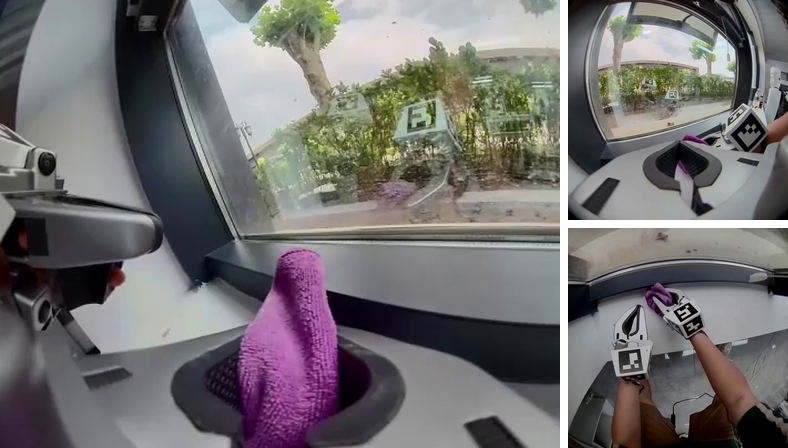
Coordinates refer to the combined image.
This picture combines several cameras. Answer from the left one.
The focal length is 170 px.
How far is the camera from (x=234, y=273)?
0.226 meters

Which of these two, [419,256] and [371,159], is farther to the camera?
[371,159]

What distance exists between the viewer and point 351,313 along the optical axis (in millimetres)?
94

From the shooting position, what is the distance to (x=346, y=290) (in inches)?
3.73

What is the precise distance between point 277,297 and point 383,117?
0.545ft

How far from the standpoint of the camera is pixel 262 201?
28.8 centimetres

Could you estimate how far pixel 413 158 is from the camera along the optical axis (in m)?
0.112

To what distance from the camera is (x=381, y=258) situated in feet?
0.365

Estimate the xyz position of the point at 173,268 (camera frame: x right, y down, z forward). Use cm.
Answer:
(-22.0, 8.6, 30.9)

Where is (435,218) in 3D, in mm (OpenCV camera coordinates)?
(130, -8, 108)

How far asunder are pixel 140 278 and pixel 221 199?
22.5 cm

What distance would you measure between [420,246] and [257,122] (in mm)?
256

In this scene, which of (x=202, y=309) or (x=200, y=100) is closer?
(x=202, y=309)

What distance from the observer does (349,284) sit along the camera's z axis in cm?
9.9

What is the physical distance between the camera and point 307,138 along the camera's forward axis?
0.603 feet

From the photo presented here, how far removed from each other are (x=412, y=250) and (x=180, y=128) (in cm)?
40.9

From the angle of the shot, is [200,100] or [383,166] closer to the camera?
[383,166]
